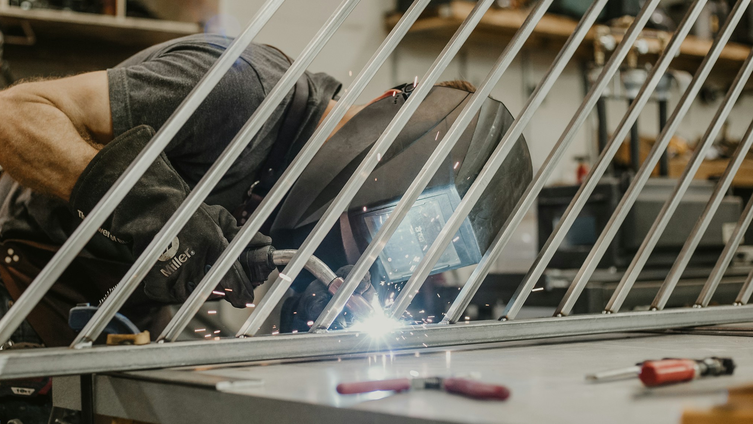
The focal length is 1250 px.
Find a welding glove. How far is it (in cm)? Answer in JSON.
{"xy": [154, 215], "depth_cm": 153.2}
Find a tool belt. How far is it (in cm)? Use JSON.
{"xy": [26, 269], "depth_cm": 191.4}
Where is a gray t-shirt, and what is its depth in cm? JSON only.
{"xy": [195, 141], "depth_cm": 178.4}
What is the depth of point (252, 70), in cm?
181.1
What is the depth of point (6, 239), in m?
1.946
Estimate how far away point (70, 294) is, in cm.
191.5
